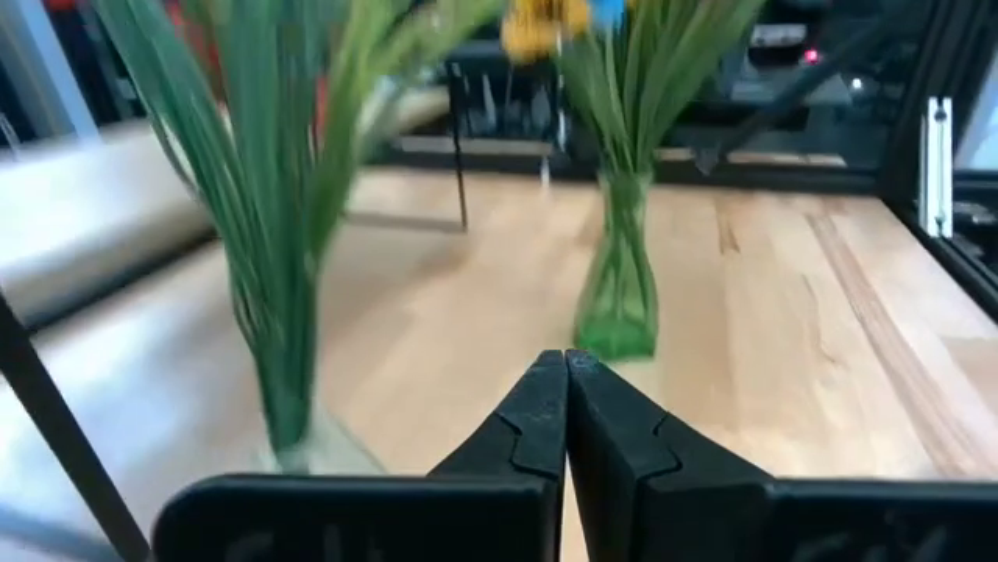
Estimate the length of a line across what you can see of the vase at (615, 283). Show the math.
Physical size ≈ 13.0 cm
Opposite edges: (615, 170), (615, 359)
Size in pixels = 359 - 170 = 189 px
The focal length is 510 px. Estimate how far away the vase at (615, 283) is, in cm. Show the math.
Distance = focal length × physical size / size in pixels = 510 × 13.0 / 189 = 35.1 cm
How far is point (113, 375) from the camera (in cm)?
36.4
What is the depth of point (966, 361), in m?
0.339
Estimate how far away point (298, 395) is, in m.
0.169
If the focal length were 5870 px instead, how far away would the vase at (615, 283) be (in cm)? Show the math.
Distance = focal length × physical size / size in pixels = 5870 × 13.0 / 189 = 403.8 cm
